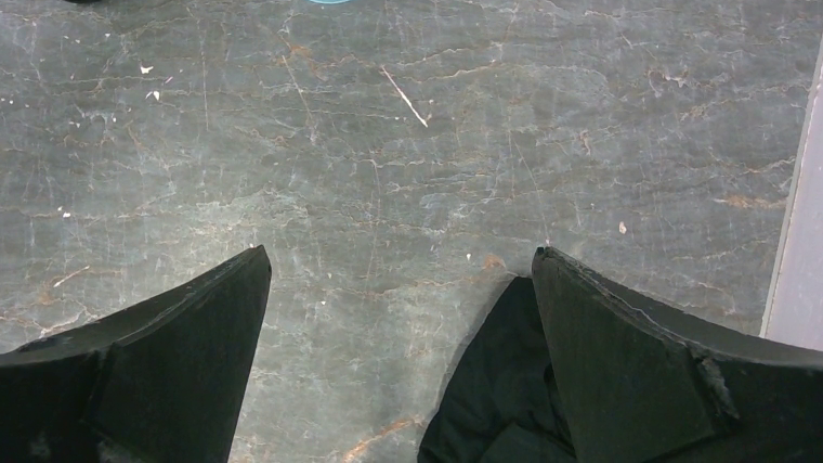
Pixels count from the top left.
the black cloth at (497, 424) left-right relation to gripper:
right
the black cloth at (497, 424) depth along approach from the fingertips (centimeters):
1.5
